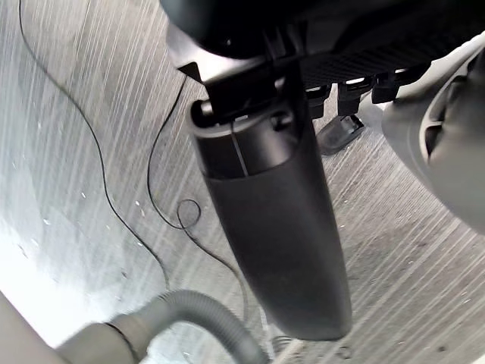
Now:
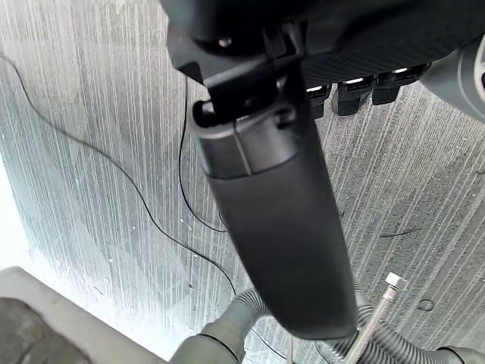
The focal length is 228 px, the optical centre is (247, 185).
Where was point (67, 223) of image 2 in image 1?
[12, 166]
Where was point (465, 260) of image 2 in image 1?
[389, 319]
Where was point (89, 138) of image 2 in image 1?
[69, 86]
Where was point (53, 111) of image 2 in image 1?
[42, 44]
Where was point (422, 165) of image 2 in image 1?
[374, 222]
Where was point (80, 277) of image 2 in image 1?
[6, 230]
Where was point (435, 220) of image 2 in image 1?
[372, 274]
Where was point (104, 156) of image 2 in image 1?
[78, 110]
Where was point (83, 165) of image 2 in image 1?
[52, 111]
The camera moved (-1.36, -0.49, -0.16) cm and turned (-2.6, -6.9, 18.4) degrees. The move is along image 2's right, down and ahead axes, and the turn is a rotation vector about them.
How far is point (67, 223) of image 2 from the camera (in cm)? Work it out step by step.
Match in image 1: (12, 166)
Lens distortion: small
With the camera's turn undone = (12, 166) rotated by (2.6, 6.9, -18.4) degrees = (66, 221)
Shift in y = 221 − 223 = -2 px, too small to triangulate
Depth ≈ 102.8 cm
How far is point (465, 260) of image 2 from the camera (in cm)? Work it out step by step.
Match in image 1: (389, 319)
Lens distortion: small
With the camera's turn undone = (389, 319) rotated by (2.6, 6.9, -18.4) degrees = (464, 258)
Shift in y = 258 − 260 = -2 px, too small to triangulate
Depth ≈ 63.9 cm
